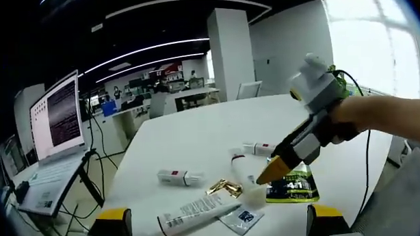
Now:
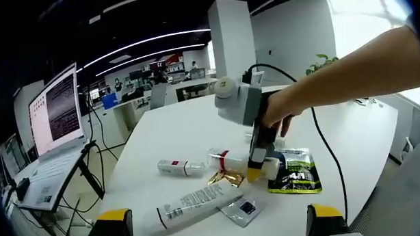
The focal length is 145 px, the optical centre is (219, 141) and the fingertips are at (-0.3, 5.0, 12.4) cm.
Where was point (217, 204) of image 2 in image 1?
[216, 214]
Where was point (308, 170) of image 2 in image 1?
[305, 179]
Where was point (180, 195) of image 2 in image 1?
[180, 205]
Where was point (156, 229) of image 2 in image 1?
out of view
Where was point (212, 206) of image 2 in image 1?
[211, 215]
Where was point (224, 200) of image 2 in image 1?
[222, 209]
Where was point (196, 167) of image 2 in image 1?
[196, 178]
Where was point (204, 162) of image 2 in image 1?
[204, 172]
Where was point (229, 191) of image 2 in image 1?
[228, 201]
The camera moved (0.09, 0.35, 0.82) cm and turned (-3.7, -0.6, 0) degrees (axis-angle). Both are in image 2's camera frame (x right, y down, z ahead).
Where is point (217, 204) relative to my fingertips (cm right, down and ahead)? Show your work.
In image 1: (216, 214)
Lens distortion: small
Corrected for the turn = (216, 214) rotated by (3.7, 0.6, 0) degrees = (218, 203)
Disparity in x = 218 - 217 = 1 px, too small to triangulate
Depth by eye ~ 24.1 cm
Right of the camera ~ -0.3 cm
Down from the camera ~ 11.2 cm
From the fingertips = (right, down, depth) - fingertips = (-0.3, 11.2, 24.1) - (-0.3, 5.0, 12.4) = (0.0, 6.2, 11.7) cm
Would closing now pinch that exact spot? no
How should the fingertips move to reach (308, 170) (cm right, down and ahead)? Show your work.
In image 1: (305, 179)
Lens distortion: too large to triangulate
Depth by eye ~ 28.4 cm
Right of the camera ~ 20.7 cm
Down from the camera ~ 6.7 cm
From the fingertips = (right, down, depth) - fingertips = (20.7, 6.7, 28.4) - (-0.3, 5.0, 12.4) = (21.0, 1.7, 16.0) cm
Would closing now pinch that exact spot? no
